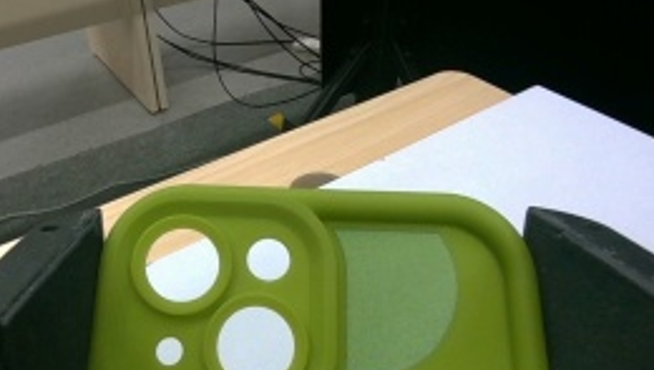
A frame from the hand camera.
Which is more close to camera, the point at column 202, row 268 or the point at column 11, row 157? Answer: point at column 202, row 268
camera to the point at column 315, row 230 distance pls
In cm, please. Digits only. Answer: 8.8
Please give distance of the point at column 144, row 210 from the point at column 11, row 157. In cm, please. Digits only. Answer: 164.8
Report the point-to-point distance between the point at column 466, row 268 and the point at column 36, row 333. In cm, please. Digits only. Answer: 6.5
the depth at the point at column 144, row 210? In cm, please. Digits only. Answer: 8.8
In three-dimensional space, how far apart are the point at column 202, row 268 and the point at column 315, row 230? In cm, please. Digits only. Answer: 27.2
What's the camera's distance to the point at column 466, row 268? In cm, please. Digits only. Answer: 9.2
